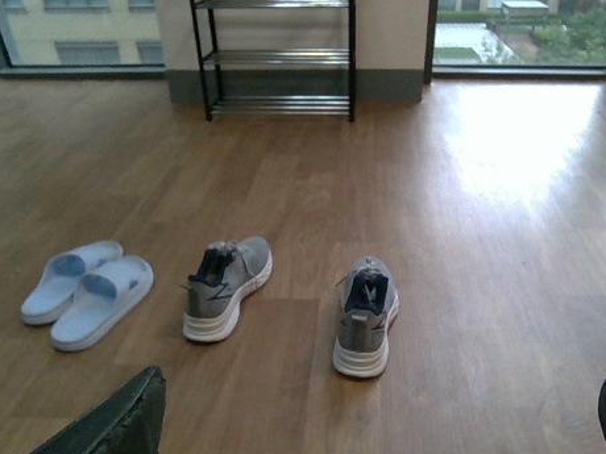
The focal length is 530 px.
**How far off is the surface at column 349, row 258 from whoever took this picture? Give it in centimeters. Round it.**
The depth is 104cm.

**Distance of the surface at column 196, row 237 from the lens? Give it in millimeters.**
1141mm.

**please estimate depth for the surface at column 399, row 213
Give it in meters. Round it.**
1.19m, roughly.

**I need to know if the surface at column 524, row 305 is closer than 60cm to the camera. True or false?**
false

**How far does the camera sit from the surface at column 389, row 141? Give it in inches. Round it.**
The camera is 63in from the surface at column 389, row 141.

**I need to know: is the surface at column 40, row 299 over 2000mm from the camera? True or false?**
false

